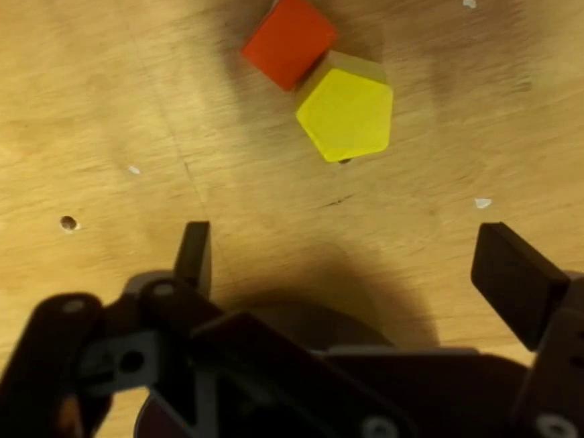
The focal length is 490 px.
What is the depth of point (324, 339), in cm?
23.6
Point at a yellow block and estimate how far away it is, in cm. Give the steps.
Position in the image: (345, 93)
Opposite edges: (298, 105), (392, 108)
Apparent size = sqrt((392 - 298)**2 + (108 - 105)**2) = 94 px
Actual size ~ 3.6 cm
Depth = focal length * actual size / apparent size = 490 * 3.6 / 94 = 18.8 cm
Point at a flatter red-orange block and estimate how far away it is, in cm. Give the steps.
Position in the image: (294, 36)
Opposite edges: (263, 71), (316, 10)
Apparent size = sqrt((316 - 263)**2 + (71 - 10)**2) = 81 px
Actual size ~ 3.3 cm
Depth = focal length * actual size / apparent size = 490 * 3.3 / 81 = 20.0 cm
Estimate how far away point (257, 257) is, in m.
0.28
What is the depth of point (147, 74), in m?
0.24
